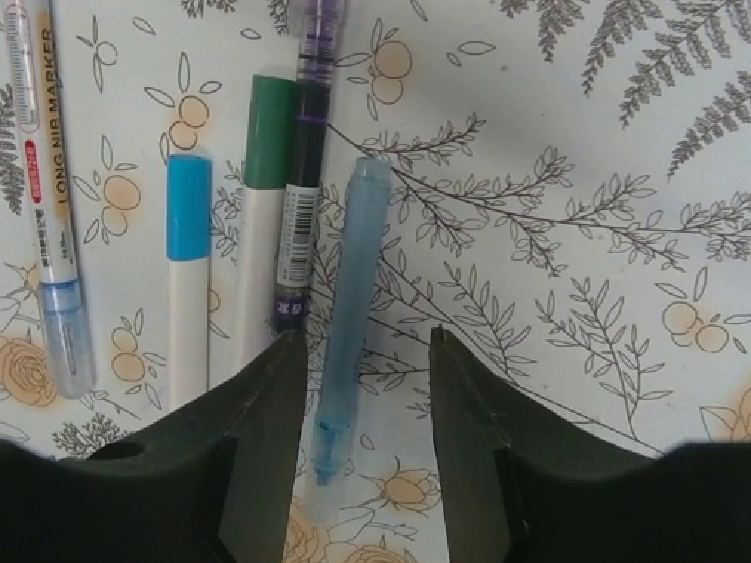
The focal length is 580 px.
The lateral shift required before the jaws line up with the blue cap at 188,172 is fifty-two millimetres to the left.
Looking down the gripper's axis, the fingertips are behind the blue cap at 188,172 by forty-nine millimetres.
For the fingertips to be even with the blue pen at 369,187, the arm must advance thirty-five millimetres.
